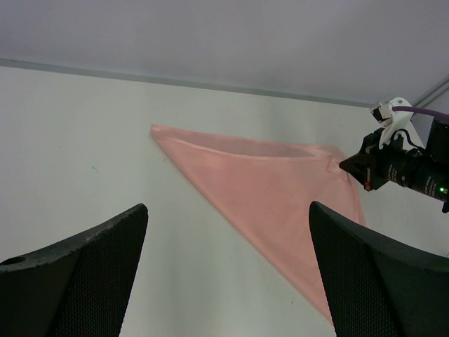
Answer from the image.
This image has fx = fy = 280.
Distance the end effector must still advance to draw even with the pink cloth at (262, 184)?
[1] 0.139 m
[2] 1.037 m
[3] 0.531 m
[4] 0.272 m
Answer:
[4]
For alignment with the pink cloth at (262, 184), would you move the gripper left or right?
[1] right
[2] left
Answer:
[1]
